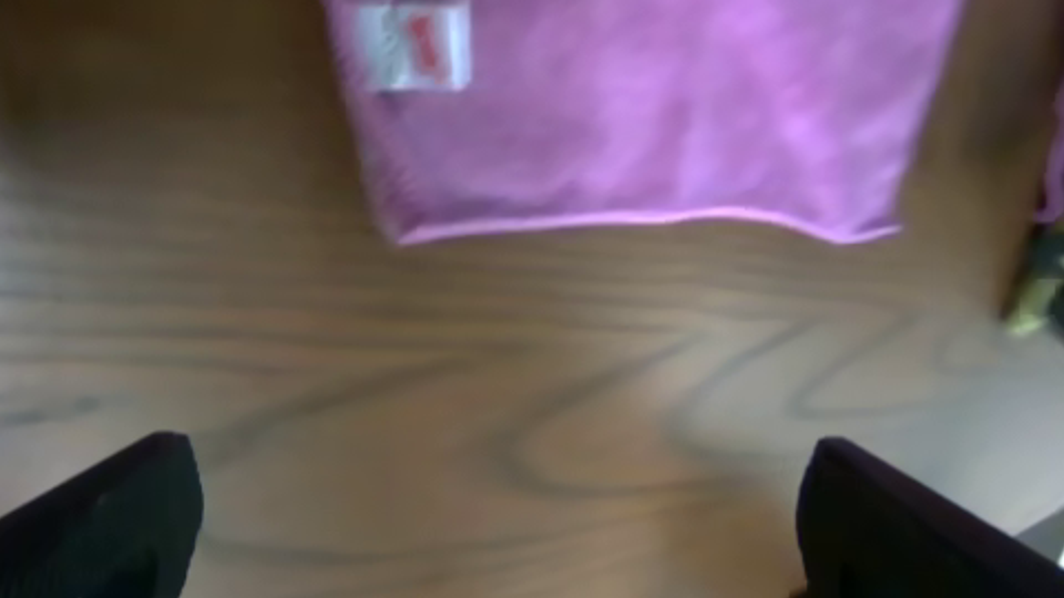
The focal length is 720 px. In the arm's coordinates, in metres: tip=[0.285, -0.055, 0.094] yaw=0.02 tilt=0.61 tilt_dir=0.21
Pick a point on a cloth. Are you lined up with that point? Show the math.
Cloth: at (666, 21)
Going straight down, the gripper lands at: (248, 232)
Error right in the picture ≈ 0.132 m
Error up in the picture ≈ 0.045 m
Picture right, in the arm's axes = (cos(yaw), sin(yaw)) = (cos(0.02), sin(0.02)) = (1.000, 0.020)
Picture up, in the arm's axes = (-sin(yaw), cos(yaw)) = (-0.020, 1.000)
Move = error right * picture right + error up * picture up = 0.132 * (1.000, 0.020) + 0.045 * (-0.020, 1.000) = (0.131, 0.048) m
Target = tip + move = (0.285, -0.055) + (0.131, 0.048) = (0.416, -0.007) m
Length of the move = sqrt(0.131^2 + 0.048^2) = 0.140 m
Lined up (within 0.02 m)? 0.140 >= 0.02, so no
